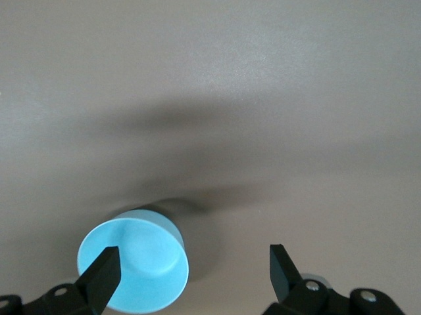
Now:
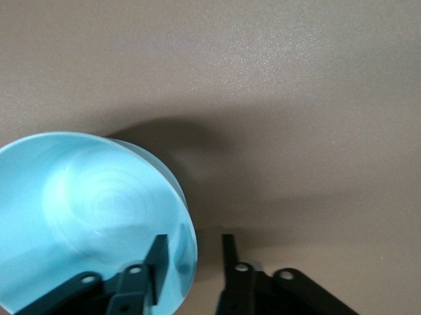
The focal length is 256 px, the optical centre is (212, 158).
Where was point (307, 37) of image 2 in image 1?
[244, 158]
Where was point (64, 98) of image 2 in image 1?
[122, 185]
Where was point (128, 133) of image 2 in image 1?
[155, 201]
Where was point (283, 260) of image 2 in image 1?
[237, 265]
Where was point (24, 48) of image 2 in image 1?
[103, 161]
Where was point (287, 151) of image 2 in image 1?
[236, 211]
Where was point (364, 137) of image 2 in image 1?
[275, 204]
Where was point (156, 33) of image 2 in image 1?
[170, 156]
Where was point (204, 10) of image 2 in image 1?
[193, 146]
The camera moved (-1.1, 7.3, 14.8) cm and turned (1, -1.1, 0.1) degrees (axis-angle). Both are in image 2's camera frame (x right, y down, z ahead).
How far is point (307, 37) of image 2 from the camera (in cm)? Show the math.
Same point in image 1: (244, 158)
Lens distortion: small
Without the rotation = (244, 158) rotated by (-1, 1.1, -0.1) degrees = (249, 162)
Shift in y = 162 − 37 = 125 px
Pixels from centre = 162 − 158 = 4 px
Depth = (focal length × move down − pixels from centre × move ahead) ÷ shift = (256 × 7.3 − 4 × 14.8) ÷ 125 = (1868.8 − 59.2) ÷ 125 = 1809.6 ÷ 125 = 14.5 cm
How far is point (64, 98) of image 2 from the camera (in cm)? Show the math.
Same point in image 1: (122, 185)
Lens distortion: small
Without the rotation = (122, 185) rotated by (-1, 1.1, -0.1) degrees = (127, 189)
Shift in y = 189 − 98 = 91 px
Pixels from centre = 189 − 158 = 31 px
Depth = (focal length × move down − pixels from centre × move ahead) ÷ shift = (256 × 7.3 − 31 × 14.8) ÷ 91 = (1868.8 − 458.8) ÷ 91 = 1410 ÷ 91 = 15.5 cm
